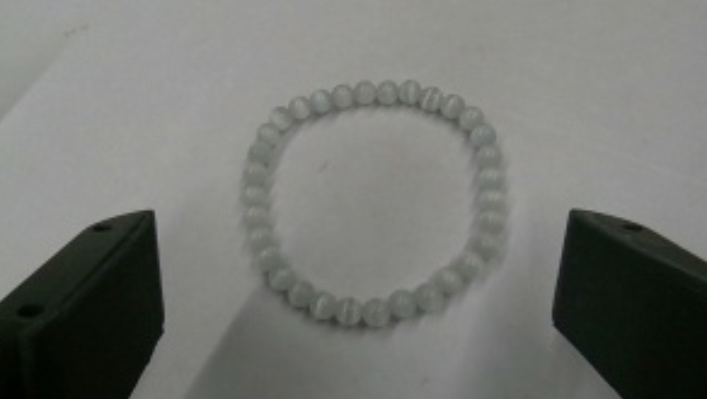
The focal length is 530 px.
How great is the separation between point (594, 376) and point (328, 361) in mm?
55

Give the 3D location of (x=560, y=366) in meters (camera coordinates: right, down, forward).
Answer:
(0.043, 0.035, 0.109)

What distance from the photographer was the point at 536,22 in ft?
0.498

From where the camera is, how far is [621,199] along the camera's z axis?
0.126m

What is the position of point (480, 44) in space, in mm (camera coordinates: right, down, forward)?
(35, -42, 149)

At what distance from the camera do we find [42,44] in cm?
15.9

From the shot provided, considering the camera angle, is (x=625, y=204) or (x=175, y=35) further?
(x=175, y=35)

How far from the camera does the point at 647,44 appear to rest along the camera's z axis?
147 mm

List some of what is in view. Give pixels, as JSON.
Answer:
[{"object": "bead bracelet", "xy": [374, 201]}]

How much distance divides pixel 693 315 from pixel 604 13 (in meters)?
0.108

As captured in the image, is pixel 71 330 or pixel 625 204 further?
pixel 625 204

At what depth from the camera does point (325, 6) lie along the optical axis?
159mm

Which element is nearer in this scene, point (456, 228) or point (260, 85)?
point (456, 228)

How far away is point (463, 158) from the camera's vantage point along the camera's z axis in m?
0.133

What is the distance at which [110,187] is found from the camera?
0.134 metres

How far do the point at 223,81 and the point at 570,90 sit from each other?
3.65 inches

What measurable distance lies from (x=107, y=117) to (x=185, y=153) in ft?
0.090

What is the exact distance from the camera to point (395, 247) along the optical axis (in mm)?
123
